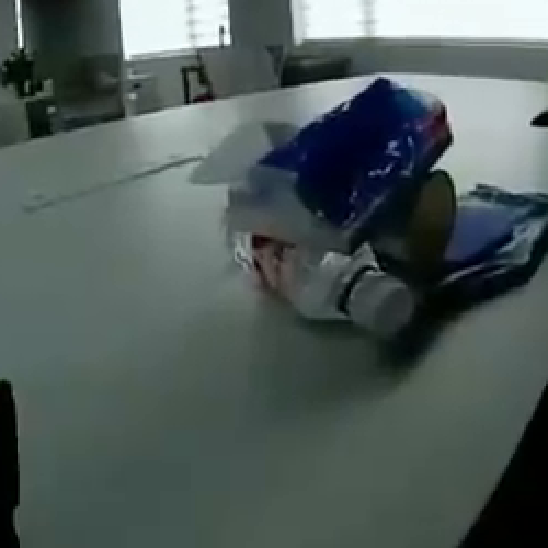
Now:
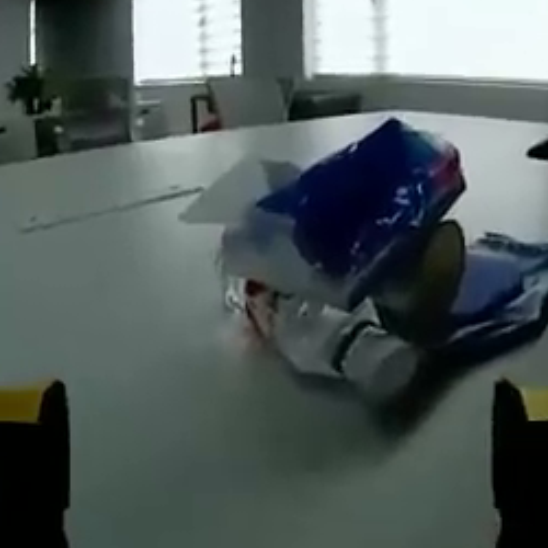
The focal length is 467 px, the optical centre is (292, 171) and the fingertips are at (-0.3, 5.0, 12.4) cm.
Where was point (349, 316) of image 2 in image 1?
[350, 261]
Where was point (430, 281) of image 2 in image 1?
[423, 227]
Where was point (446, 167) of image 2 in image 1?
[433, 121]
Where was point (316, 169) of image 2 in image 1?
[313, 127]
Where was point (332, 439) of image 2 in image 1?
[339, 377]
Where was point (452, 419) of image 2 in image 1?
[450, 358]
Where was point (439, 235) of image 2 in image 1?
[430, 184]
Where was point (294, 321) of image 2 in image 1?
[299, 269]
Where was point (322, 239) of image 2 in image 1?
[322, 189]
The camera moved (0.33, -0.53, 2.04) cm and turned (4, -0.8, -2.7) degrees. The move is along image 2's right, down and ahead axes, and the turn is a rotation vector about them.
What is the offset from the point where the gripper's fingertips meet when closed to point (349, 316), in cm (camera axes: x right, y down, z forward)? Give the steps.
Same point in image 1: (350, 261)
Lens distortion: too large to triangulate
Depth ≈ 24.5 cm
Right of the camera ≈ 3.1 cm
Down from the camera ≈ 7.9 cm
From the fingertips = (right, down, depth) - fingertips = (3.1, 7.9, 24.5) - (-0.3, 5.0, 12.4) = (3.4, 2.9, 12.1) cm
Between the fingers? no
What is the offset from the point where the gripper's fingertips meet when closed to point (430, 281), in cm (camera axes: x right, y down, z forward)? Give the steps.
Same point in image 1: (423, 227)
Lens distortion: too large to triangulate
Depth ≈ 26.7 cm
Right of the camera ≈ 8.3 cm
Down from the camera ≈ 6.6 cm
From the fingertips = (right, down, depth) - fingertips = (8.3, 6.6, 26.7) - (-0.3, 5.0, 12.4) = (8.6, 1.6, 14.3) cm
Between the fingers? no
